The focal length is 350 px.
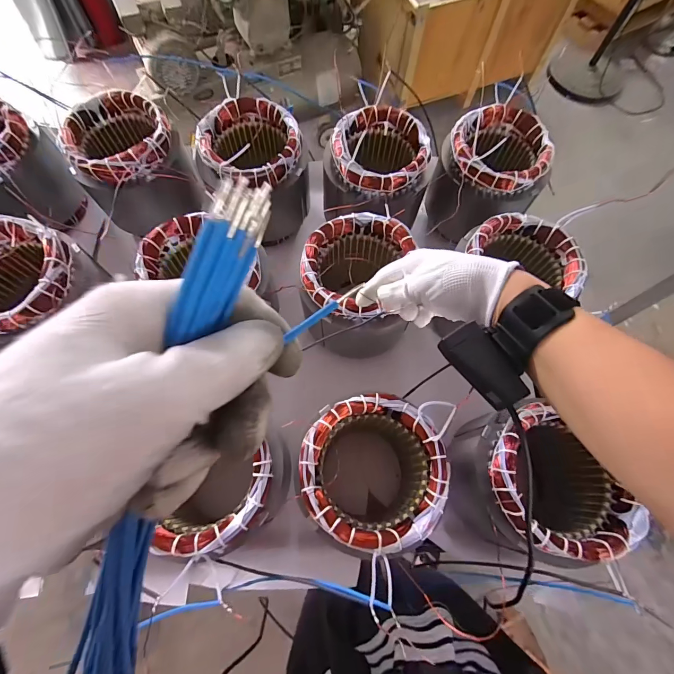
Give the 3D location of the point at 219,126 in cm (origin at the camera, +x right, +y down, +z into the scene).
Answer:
(-16.8, -30.1, 50.6)

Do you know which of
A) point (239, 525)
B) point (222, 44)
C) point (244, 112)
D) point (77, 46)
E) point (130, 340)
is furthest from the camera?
point (77, 46)

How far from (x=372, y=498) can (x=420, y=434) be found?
172mm

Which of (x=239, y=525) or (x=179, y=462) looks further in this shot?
(x=239, y=525)

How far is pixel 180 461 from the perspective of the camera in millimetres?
116

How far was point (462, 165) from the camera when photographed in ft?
1.590

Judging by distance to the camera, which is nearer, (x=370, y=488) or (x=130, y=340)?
(x=130, y=340)

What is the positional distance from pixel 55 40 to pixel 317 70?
1561 mm

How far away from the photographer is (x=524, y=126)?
0.510 meters

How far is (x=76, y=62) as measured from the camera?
6.574 feet

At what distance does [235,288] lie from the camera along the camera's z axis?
0.400ft

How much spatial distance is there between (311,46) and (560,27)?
136.2 centimetres

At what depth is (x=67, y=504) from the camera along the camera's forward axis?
8.3cm

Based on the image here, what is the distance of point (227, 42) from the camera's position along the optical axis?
54.25 inches

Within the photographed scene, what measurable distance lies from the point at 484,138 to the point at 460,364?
44.7cm

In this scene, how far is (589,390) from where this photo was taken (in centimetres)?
22.4

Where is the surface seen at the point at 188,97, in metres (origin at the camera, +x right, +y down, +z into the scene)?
(-0.569, -0.916, 1.350)

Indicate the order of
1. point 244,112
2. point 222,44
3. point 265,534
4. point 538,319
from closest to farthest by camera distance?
point 538,319
point 265,534
point 244,112
point 222,44

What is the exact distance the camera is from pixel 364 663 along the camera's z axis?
0.366 m

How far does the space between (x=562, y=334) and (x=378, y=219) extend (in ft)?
0.864

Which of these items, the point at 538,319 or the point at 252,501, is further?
the point at 252,501

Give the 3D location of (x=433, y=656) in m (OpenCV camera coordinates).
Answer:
(0.097, 0.323, 0.357)

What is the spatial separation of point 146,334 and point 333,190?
1.503 ft
